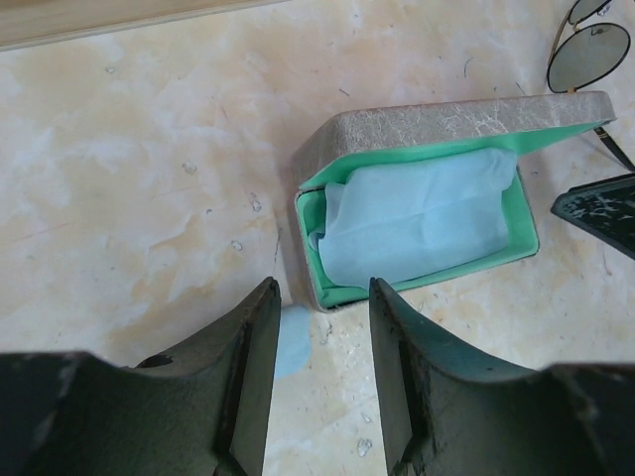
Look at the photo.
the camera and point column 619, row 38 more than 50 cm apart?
No.
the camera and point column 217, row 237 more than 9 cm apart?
Yes.
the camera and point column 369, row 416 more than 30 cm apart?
No.
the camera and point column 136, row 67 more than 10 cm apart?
Yes.
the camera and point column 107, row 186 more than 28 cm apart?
No.
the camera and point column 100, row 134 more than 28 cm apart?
No.
